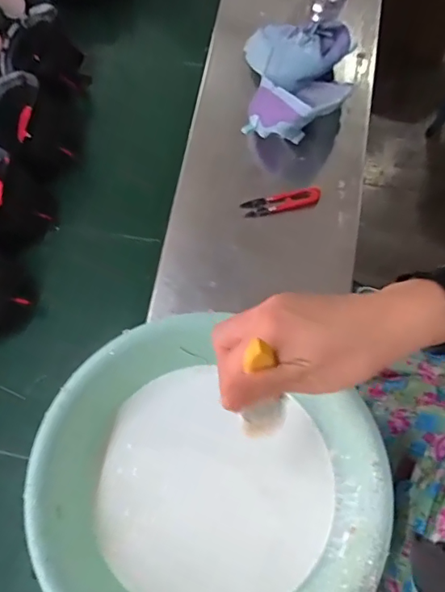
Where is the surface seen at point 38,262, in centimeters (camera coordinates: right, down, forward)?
(-24.9, -4.4, 65.1)

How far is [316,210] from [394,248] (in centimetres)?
84.9

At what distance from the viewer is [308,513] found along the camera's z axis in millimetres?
487

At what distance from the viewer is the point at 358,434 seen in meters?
0.422

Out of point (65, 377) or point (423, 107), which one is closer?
point (65, 377)

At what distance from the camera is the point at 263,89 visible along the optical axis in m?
0.647

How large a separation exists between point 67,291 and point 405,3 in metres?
1.377

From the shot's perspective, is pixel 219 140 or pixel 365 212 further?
pixel 365 212

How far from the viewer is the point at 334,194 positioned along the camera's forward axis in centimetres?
64.9

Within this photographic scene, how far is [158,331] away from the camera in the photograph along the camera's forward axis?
1.523ft

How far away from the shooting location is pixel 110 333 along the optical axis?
24.46 inches

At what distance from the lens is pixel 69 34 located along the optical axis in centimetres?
75.3

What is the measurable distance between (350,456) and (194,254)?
308 mm

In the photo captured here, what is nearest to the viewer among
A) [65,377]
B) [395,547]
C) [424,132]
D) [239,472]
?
[395,547]

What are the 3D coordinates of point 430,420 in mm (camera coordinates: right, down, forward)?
(189, 114, 438)

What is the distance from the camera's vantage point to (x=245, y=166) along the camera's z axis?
673 mm

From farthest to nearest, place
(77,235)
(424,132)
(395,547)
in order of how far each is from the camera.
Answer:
1. (424,132)
2. (77,235)
3. (395,547)

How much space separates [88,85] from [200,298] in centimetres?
37.9

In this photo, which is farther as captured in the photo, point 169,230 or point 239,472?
point 169,230

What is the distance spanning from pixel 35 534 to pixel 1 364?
25.9 centimetres

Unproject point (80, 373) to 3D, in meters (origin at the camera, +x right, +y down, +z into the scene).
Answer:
(-0.134, 0.074, 0.443)

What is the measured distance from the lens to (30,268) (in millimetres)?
642

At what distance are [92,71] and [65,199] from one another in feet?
0.696
